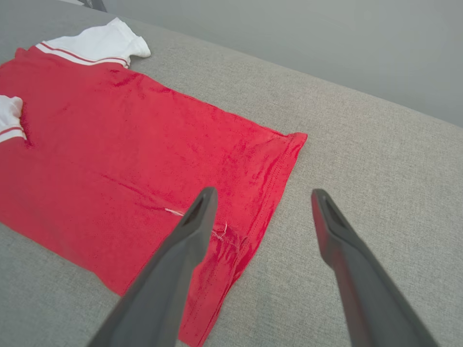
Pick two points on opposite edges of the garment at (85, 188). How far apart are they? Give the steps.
Real size ≈ 22.7 cm
Edge pixels: (48, 249), (153, 79)
Apparent size = √((153 - 48)² + (249 - 79)²) = 200 px
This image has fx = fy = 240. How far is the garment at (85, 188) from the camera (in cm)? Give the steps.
Depth = focal length · real size / apparent size = 240 · 22.7 / 200 = 27.2 cm
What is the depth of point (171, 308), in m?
0.06
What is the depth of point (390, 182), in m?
0.28
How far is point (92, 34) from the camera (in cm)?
37.0
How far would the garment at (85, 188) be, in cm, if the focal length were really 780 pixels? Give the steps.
Depth = focal length · real size / apparent size = 780 · 22.7 / 200 = 88.5 cm
